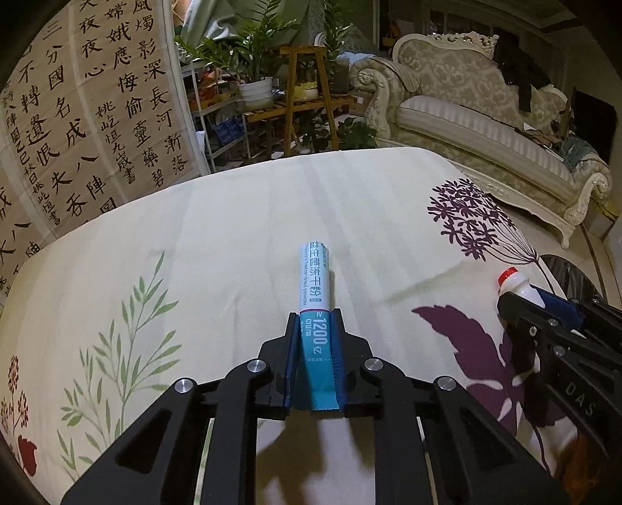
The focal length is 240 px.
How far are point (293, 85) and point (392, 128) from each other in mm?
736

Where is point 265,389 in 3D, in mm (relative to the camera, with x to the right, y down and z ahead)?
(-16, 42, 69)

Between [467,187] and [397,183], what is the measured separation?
87mm

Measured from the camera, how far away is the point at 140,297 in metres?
0.142

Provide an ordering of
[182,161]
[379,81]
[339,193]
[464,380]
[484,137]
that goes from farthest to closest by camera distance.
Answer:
[379,81], [484,137], [182,161], [339,193], [464,380]

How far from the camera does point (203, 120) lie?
87.9 cm

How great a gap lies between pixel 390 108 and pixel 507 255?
4.558 ft

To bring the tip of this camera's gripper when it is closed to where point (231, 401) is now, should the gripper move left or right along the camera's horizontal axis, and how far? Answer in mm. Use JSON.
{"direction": "left", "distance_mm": 24}

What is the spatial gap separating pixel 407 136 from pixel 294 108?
0.749m

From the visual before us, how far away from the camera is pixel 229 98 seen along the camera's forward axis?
93.8 cm

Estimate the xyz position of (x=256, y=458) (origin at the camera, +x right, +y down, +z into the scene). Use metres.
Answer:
(-0.028, 0.095, 0.083)

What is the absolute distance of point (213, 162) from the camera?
105.1 centimetres

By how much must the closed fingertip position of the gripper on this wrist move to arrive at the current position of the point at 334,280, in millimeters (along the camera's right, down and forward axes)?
(13, -23, 19)

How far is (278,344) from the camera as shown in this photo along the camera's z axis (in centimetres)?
9.1

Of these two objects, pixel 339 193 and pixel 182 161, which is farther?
pixel 182 161

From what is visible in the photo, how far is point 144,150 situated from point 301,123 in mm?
750

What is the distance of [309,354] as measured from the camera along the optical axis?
101 millimetres

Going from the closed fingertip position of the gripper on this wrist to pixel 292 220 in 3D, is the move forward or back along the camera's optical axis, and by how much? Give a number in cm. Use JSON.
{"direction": "forward", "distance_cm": 5.5}

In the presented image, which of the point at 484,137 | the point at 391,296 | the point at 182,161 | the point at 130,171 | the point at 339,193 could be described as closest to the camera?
the point at 391,296

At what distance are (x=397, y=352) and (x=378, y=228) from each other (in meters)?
0.096

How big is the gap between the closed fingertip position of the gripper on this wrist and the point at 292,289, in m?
0.026

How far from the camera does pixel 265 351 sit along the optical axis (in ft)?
0.288

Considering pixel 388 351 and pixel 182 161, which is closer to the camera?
pixel 388 351

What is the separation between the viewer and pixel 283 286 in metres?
0.148

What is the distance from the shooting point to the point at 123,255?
17.1 cm

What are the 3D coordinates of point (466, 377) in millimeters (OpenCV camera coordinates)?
(86, 65, 102)

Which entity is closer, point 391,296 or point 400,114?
point 391,296
